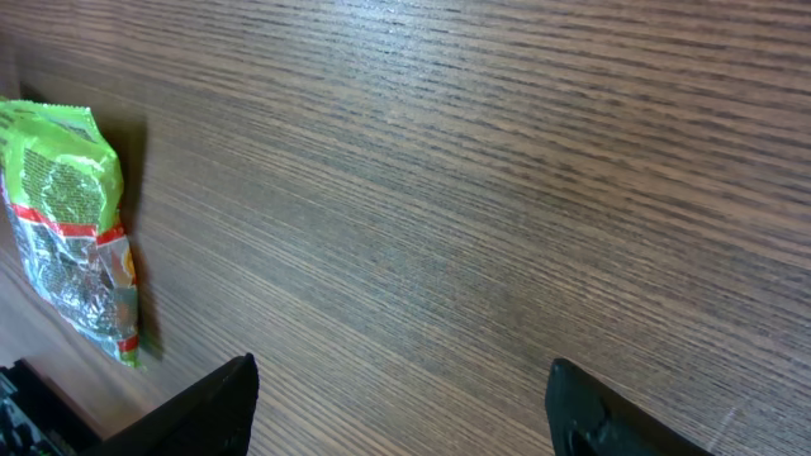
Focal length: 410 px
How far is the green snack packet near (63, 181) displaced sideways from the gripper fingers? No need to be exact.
0.19 m to the left or so.
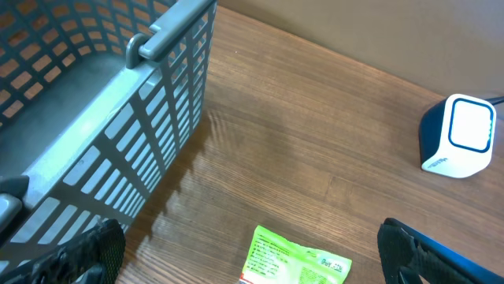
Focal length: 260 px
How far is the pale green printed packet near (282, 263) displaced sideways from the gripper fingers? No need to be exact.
0.04 m to the right or so.
